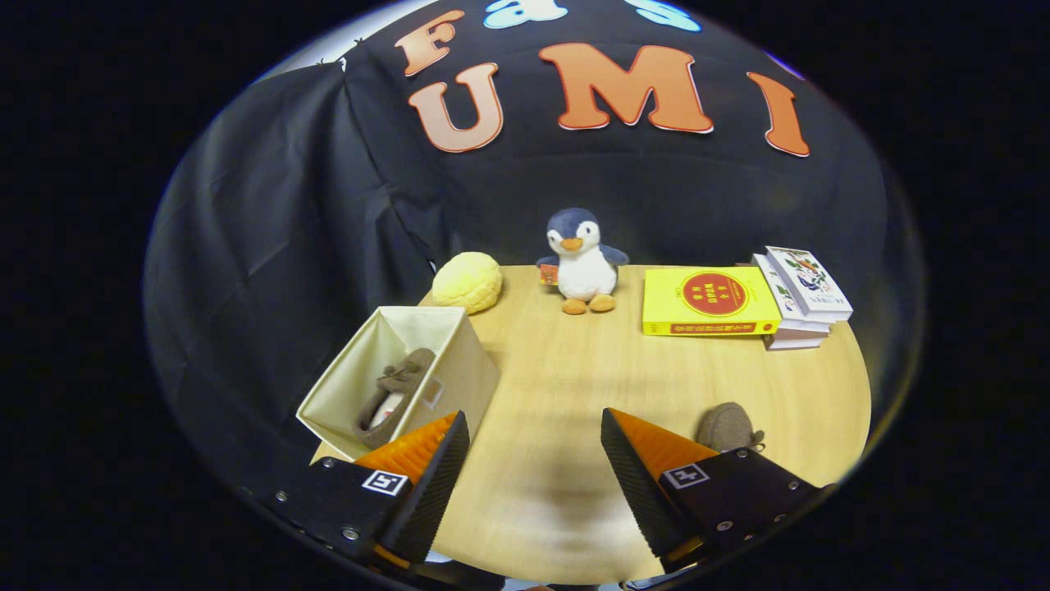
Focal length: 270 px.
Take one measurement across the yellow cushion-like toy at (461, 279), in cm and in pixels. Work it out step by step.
Physical span ≈ 14.5 cm
Endpoints: (437, 272), (500, 290)
Apparent span = √((500 − 437)² + (290 − 272)²) = 66 px
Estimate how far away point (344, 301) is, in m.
0.775
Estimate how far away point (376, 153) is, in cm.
68.1
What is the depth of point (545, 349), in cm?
47.5
